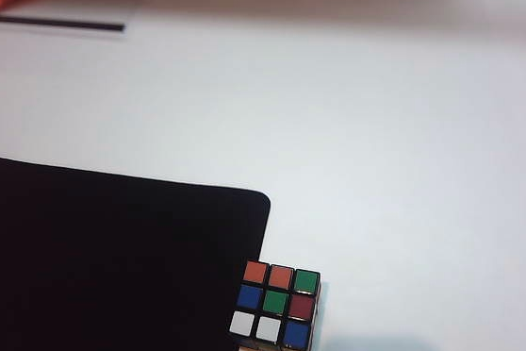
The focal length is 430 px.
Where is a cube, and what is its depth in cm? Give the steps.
Pixel: (278, 296)
Opposite edges: (236, 304), (314, 318)
Size in the image = √((314 − 236)² + (318 − 304)²) = 79 px
Physical size ≈ 5.7 cm
Depth = focal length × physical size ÷ size in the image = 430 × 5.7 ÷ 79 = 31.0 cm
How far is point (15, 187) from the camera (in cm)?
44.6
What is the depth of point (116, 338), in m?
0.361
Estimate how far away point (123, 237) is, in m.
0.406
